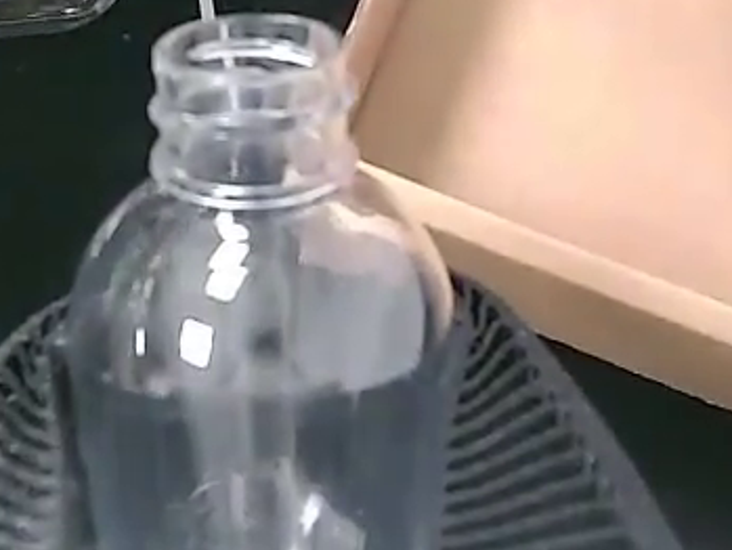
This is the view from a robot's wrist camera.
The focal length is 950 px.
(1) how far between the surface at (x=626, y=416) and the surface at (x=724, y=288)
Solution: 3.7 cm.
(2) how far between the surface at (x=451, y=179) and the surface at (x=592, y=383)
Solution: 5.5 cm.
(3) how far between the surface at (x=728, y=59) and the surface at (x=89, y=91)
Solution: 15.6 cm.
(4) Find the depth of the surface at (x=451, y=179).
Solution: 22.5 cm.
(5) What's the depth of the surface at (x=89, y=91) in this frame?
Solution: 22.5 cm.
